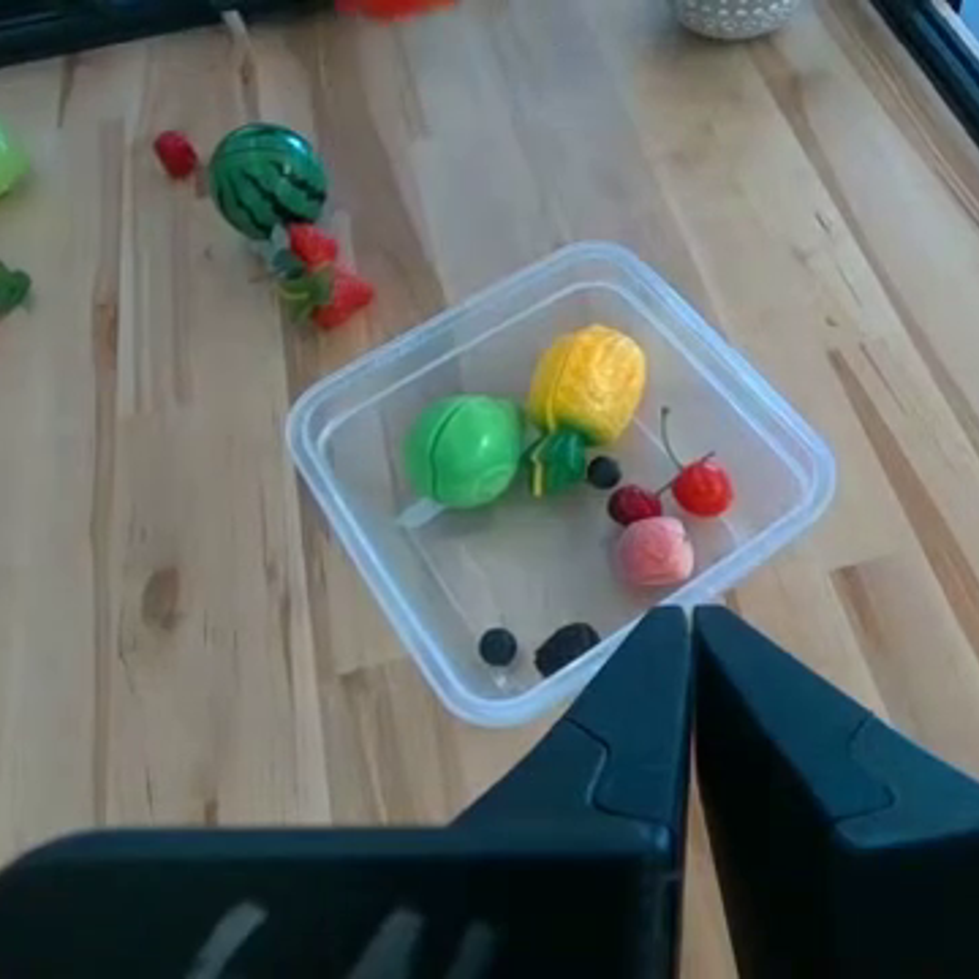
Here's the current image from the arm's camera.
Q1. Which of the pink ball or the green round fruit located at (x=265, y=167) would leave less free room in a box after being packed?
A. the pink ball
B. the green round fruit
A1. B.

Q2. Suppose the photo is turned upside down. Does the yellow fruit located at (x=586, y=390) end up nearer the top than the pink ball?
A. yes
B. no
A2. B.

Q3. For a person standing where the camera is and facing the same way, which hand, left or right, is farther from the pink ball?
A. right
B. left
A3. B.

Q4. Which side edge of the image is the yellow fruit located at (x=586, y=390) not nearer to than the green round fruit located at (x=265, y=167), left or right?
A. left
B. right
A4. A.

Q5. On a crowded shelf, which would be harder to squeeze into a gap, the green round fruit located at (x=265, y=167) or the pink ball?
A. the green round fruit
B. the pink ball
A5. A.

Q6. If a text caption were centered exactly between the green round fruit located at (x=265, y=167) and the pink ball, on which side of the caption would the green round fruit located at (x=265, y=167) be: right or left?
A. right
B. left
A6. B.

